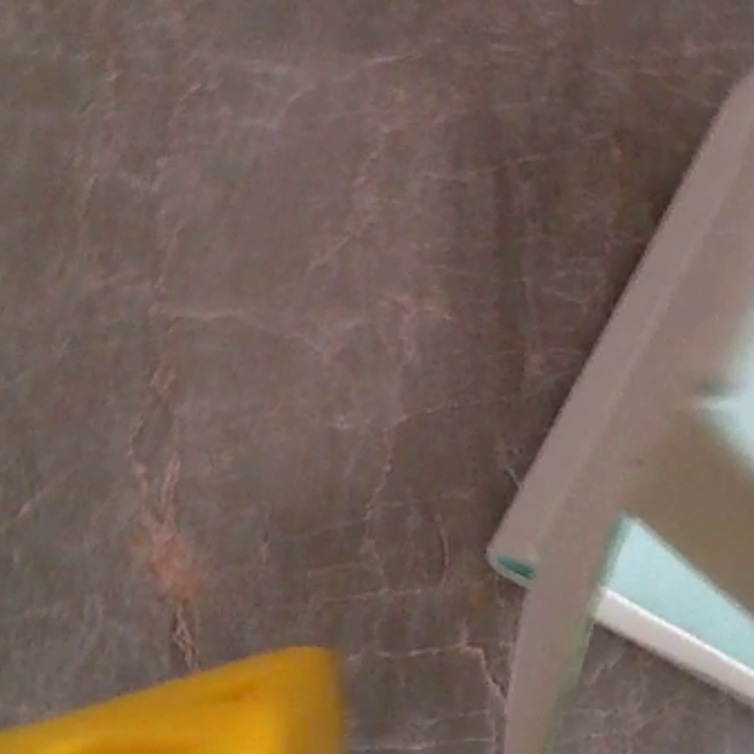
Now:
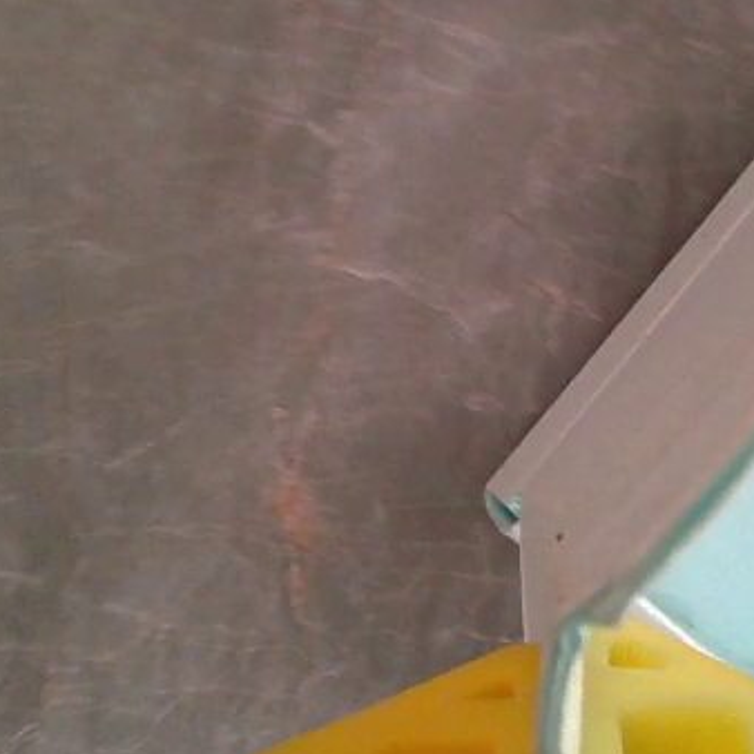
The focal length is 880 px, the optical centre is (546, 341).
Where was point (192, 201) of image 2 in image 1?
[13, 271]
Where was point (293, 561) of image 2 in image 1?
[179, 617]
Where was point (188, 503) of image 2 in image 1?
[55, 579]
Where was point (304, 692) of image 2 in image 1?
hidden
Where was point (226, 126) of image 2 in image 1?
[37, 190]
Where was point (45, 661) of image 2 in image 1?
out of view
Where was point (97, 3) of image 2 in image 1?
out of view
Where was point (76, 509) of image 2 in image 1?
out of view
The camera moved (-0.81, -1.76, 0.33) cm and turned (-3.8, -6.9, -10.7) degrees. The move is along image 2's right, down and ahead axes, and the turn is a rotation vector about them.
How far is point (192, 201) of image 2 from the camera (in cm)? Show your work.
Same point in image 1: (13, 271)
Lens distortion: small
Without the rotation = (13, 271) rotated by (3.8, 6.9, 10.7) degrees = (169, 135)
Parallax in y = 135 - 201 = -66 px
Pixels from centre = 135 - 341 = -206 px
Depth = (focal length * move down - pixels from centre * move ahead) / parallax = (880 * (-1.76) - (-206) * 0.33) / (-66) = (-1548.8 - (-67.98)) / (-66) = -1480.82 / (-66) = 22.4 cm
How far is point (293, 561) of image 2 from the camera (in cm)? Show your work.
Same point in image 1: (179, 617)
Lens distortion: small
Without the rotation = (179, 617) rotated by (3.8, 6.9, 10.7) degrees = (266, 485)
Parallax in y = 485 - 561 = -76 px
Pixels from centre = 485 - 341 = 144 px
Depth = (focal length * move down - pixels from centre * move ahead) / parallax = (880 * (-1.76) - 144 * 0.33) / (-76) = (-1548.8 - 47.52) / (-76) = -1596.32 / (-76) = 21.0 cm
